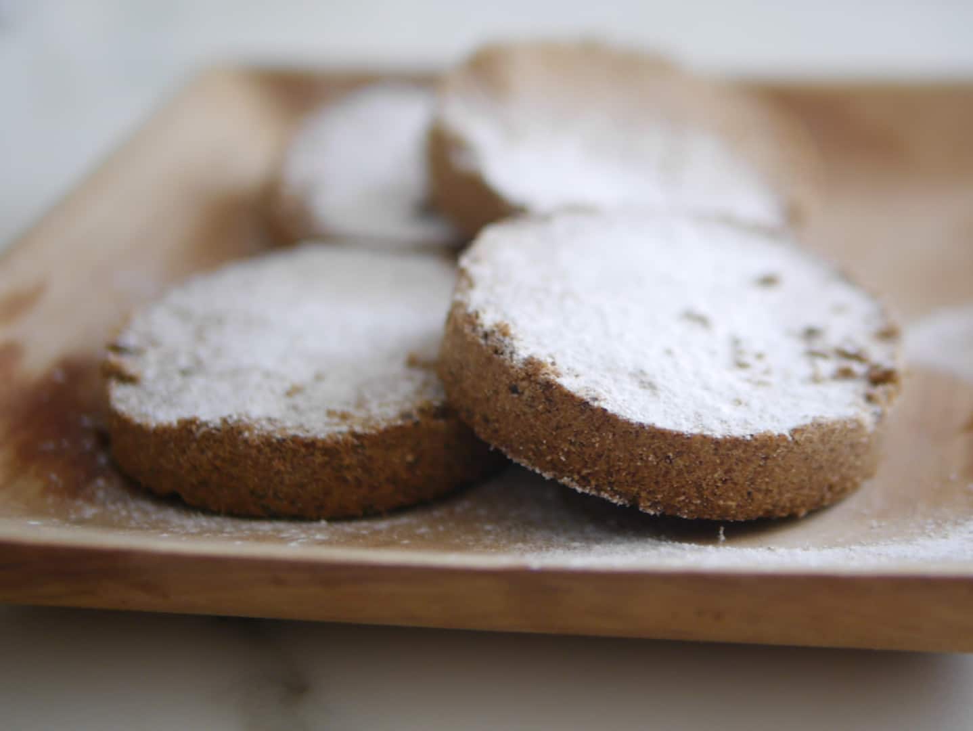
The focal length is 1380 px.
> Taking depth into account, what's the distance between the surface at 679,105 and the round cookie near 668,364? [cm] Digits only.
9.6
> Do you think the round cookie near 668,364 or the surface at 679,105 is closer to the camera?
round cookie near 668,364
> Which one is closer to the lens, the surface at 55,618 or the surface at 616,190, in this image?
surface at 55,618
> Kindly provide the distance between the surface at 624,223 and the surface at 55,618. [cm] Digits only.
10.2
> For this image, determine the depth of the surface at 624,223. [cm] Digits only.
21.6
